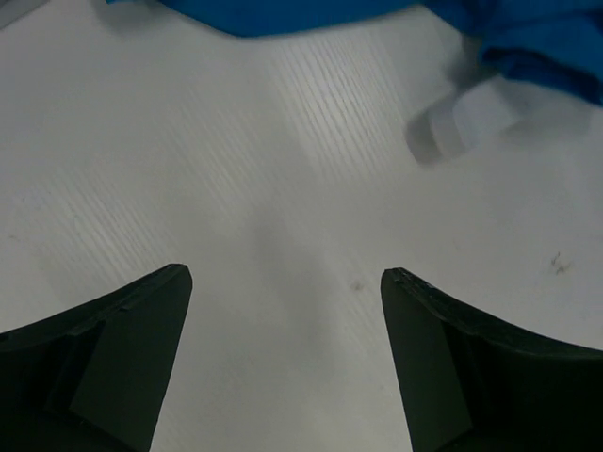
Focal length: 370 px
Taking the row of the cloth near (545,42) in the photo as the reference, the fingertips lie below it.
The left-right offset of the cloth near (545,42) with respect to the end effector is 132mm right.
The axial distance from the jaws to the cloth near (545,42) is 112mm.
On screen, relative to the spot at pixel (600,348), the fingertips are higher.
